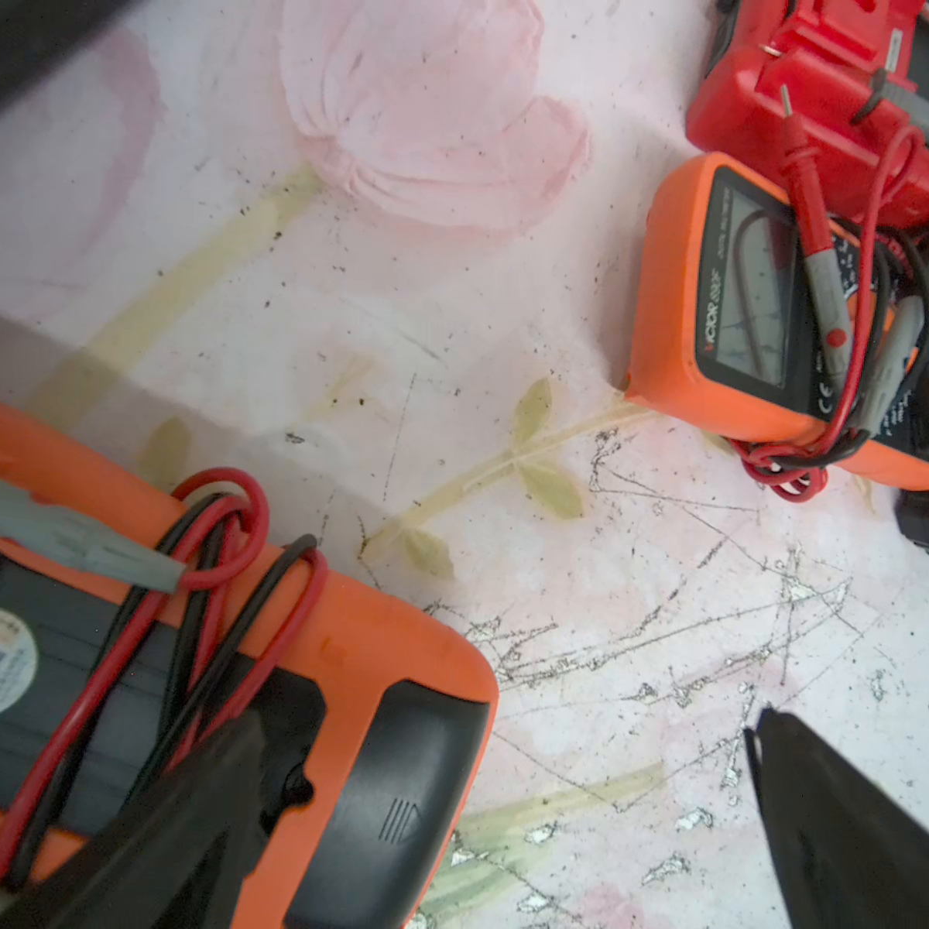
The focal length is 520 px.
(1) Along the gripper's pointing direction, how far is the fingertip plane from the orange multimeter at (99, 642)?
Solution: ~1.7 cm
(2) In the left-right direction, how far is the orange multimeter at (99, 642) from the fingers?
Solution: left by 8.5 cm
